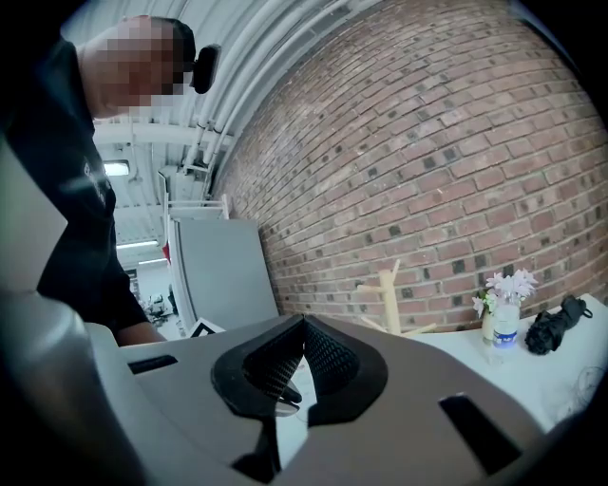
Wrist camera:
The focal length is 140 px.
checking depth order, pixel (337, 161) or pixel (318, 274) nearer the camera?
pixel (337, 161)

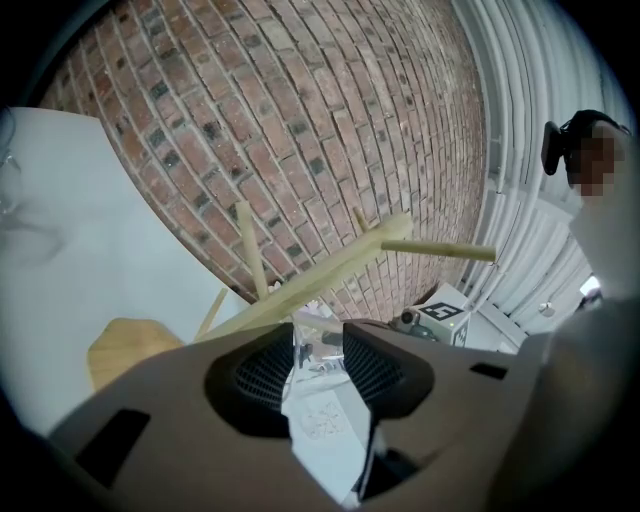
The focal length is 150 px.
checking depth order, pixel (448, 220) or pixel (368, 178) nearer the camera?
pixel (368, 178)

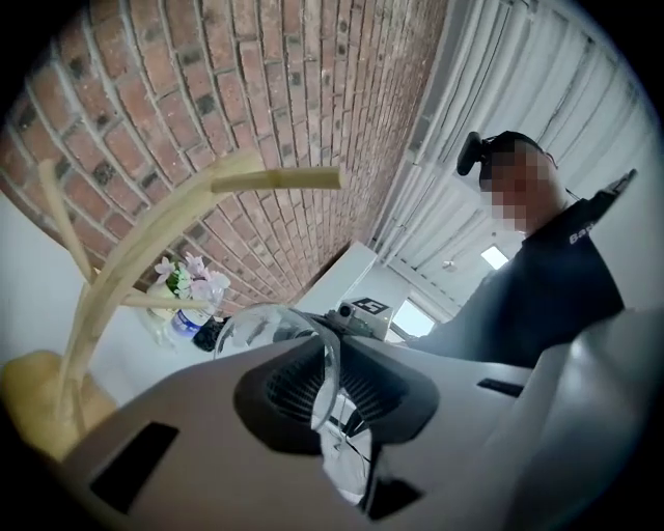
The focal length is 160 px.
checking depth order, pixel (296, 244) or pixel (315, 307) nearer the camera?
pixel (296, 244)

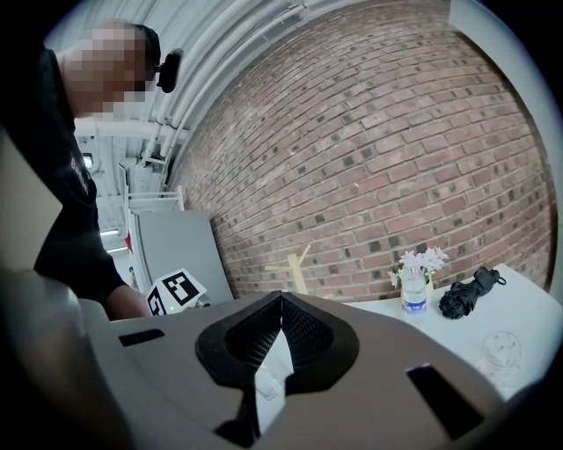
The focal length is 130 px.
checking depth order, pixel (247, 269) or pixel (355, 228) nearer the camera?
pixel (355, 228)

